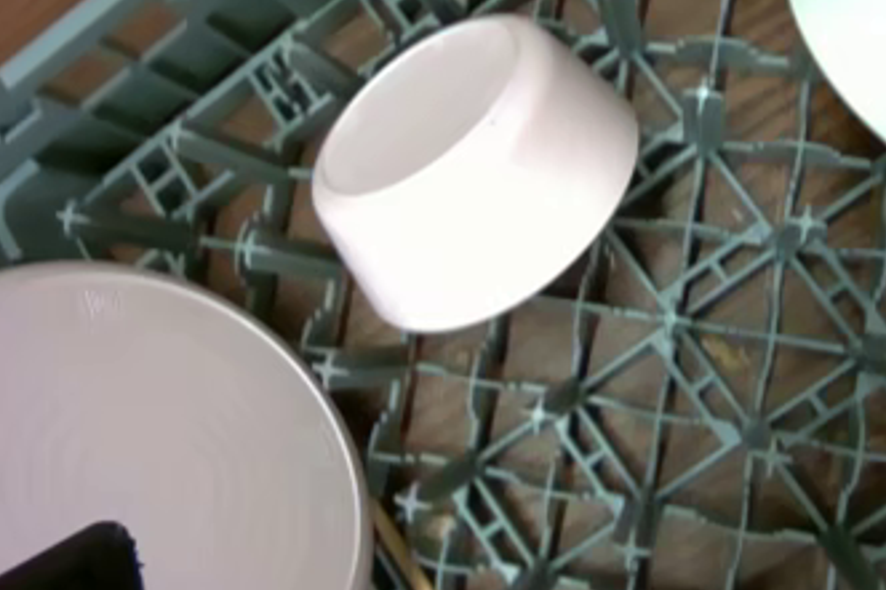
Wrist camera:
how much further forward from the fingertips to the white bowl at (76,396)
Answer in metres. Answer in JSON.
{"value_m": 0.156}
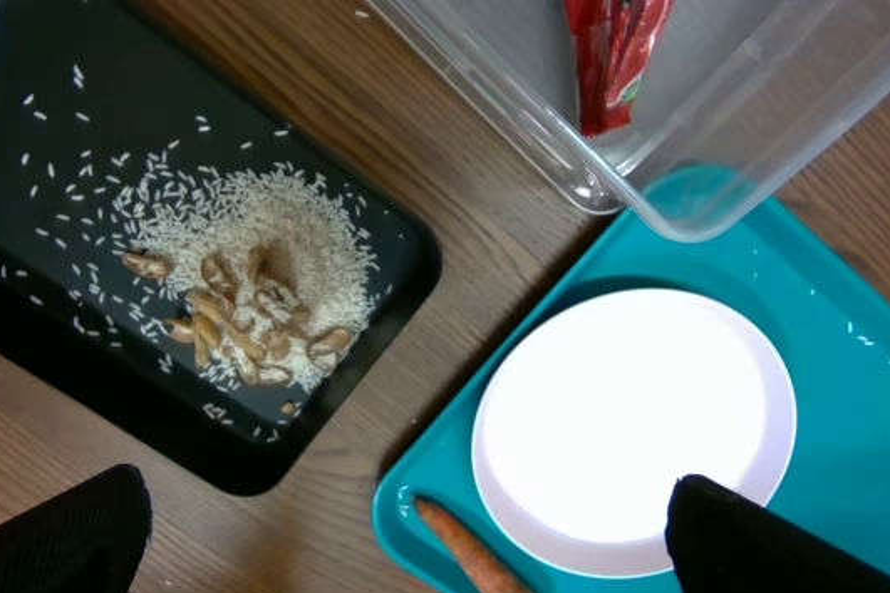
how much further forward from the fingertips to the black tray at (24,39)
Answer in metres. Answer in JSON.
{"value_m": 0.233}
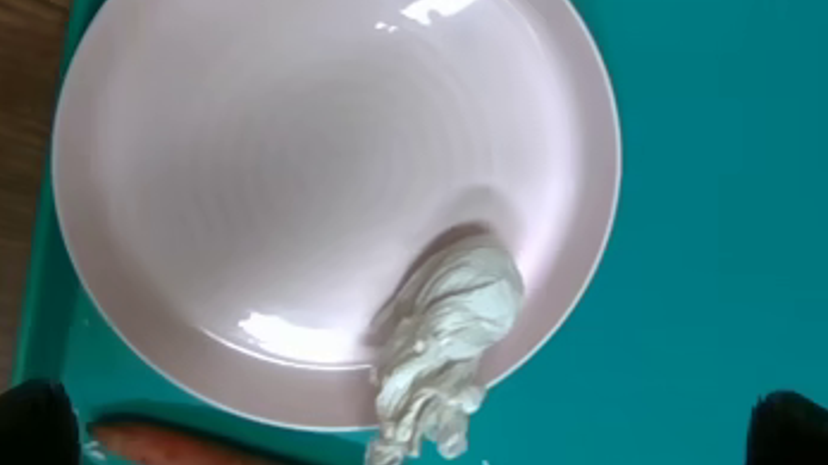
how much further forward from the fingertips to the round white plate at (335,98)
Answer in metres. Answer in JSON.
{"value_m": 0.176}
